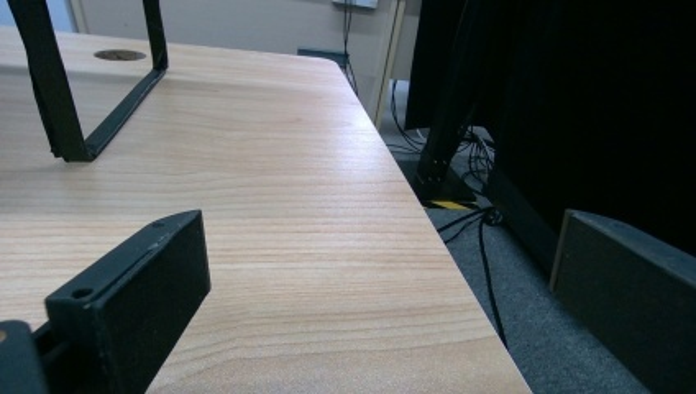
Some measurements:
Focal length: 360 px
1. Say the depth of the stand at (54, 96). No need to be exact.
~0.17 metres
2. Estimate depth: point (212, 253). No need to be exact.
~0.15 metres
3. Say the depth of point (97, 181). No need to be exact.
~0.18 metres
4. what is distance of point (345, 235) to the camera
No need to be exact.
~0.17 metres
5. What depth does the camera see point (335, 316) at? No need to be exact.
~0.13 metres
